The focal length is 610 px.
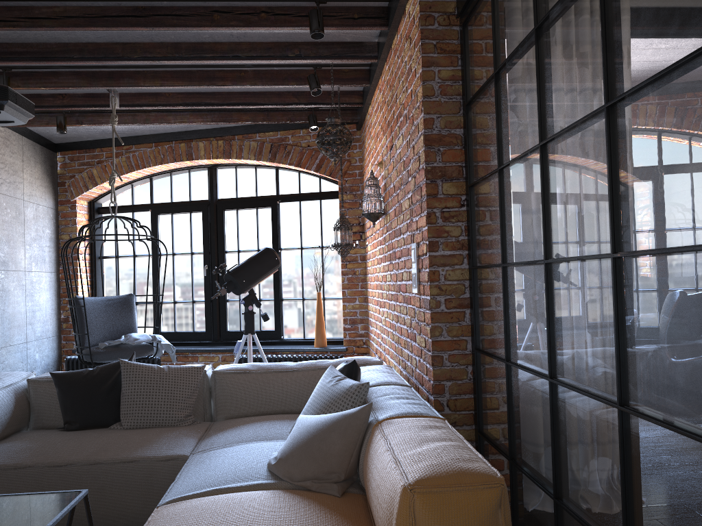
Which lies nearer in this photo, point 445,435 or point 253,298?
point 445,435

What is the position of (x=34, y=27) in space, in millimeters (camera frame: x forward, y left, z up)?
(3359, 1748, 1327)

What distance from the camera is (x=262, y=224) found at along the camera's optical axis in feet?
145

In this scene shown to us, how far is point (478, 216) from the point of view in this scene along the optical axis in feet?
8.86

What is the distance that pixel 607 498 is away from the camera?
5.24 ft

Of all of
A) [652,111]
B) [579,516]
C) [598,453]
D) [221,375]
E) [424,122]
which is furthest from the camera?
[221,375]

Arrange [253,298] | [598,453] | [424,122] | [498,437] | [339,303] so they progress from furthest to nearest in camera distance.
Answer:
[339,303]
[253,298]
[424,122]
[498,437]
[598,453]

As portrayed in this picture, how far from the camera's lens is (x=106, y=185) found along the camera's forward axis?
6.49 meters

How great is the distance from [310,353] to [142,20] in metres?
3.41

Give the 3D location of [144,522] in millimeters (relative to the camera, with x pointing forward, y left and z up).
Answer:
(2793, 950, -1177)

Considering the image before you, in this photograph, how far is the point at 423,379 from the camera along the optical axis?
303 centimetres

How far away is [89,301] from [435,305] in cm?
319

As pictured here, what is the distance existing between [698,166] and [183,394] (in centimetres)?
285

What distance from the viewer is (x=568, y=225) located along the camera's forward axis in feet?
5.84

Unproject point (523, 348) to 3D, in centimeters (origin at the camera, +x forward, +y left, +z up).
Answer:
(219, -62, -29)

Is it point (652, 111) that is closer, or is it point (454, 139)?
point (652, 111)

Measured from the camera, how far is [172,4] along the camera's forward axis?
340 cm

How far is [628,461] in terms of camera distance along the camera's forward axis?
1484 millimetres

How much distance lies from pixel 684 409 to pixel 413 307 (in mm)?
2057

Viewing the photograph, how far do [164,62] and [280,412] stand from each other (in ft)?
7.73

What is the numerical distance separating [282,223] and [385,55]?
40860 millimetres

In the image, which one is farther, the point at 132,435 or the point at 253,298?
the point at 253,298

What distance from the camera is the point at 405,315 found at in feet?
11.6
